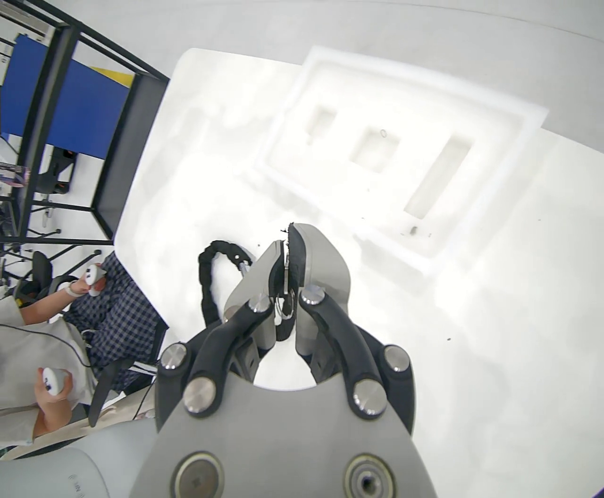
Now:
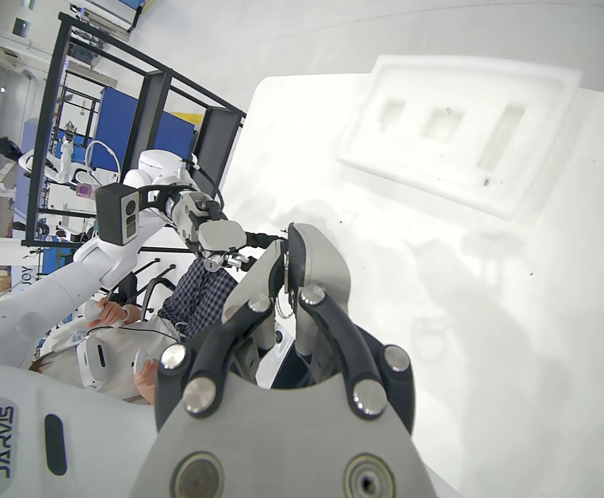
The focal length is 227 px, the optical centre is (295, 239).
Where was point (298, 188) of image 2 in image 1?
[216, 195]
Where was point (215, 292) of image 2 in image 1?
[127, 299]
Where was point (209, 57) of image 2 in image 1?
[153, 11]
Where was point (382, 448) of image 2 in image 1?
on the gripper
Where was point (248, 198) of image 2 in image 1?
[161, 197]
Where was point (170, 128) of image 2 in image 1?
[96, 89]
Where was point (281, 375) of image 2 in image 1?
hidden
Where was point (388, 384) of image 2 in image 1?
on the gripper
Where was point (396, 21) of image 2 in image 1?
[358, 8]
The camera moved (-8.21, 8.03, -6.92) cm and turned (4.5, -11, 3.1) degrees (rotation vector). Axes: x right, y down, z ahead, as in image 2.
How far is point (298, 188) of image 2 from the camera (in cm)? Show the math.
Same point in image 1: (216, 195)
Lens distortion: small
With the camera's turn undone = (216, 195) rotated by (-4.5, 11, -3.1) degrees = (261, 218)
Shift in x = 261 - 298 = -37 px
Pixels from centre = 261 - 295 = -34 px
Depth = (focal length × move right - pixels from centre × move ahead) / shift = (227 × (-8.21) - (-34) × (-6.92)) / (-37) = (-1863.67 - 235.28) / (-37) = -2098.95 / (-37) = 56.7 cm
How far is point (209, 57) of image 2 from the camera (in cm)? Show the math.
Same point in image 1: (153, 11)
Lens distortion: too large to triangulate
Depth by eye ≈ 218.3 cm
